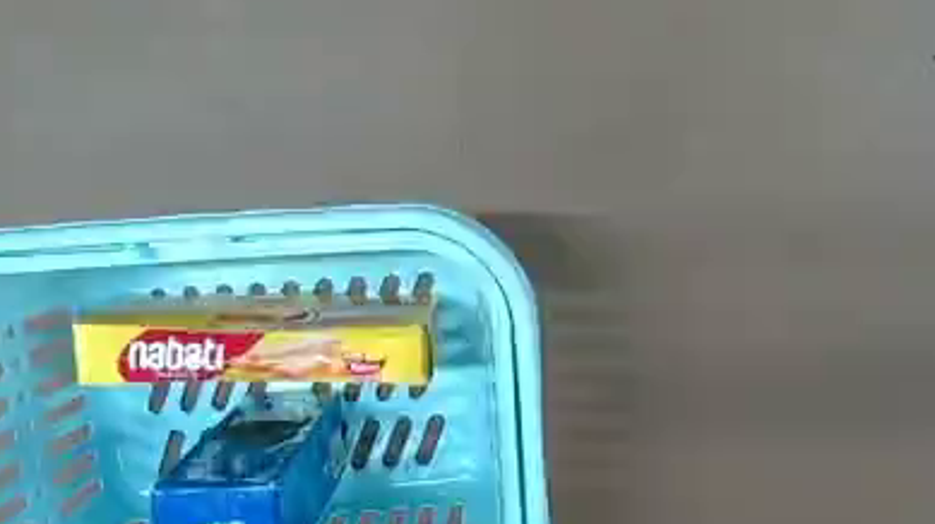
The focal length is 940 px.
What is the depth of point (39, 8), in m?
0.570
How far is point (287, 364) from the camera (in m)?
0.515
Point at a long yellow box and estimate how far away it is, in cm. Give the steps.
Location: (217, 337)
Edges: (75, 340), (431, 340)
Apparent size = 431 − 75 = 356 px
Physical size ≈ 19.9 cm
Depth = focal length × physical size ÷ apparent size = 940 × 19.9 ÷ 356 = 52.5 cm
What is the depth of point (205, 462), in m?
0.484
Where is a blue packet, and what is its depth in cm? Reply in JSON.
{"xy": [239, 505], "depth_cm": 45.1}
